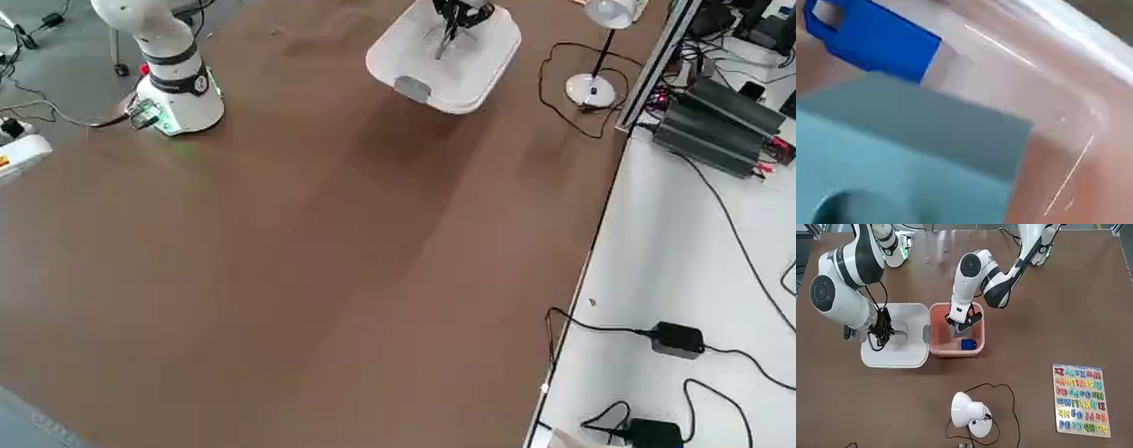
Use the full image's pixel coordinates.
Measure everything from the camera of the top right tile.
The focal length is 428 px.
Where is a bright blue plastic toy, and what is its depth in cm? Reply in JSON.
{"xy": [869, 38], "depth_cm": 31.4}
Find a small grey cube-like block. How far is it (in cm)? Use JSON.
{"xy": [892, 196], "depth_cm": 14.9}
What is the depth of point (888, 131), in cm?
15.5
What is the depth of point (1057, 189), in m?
0.398
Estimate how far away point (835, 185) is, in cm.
15.0
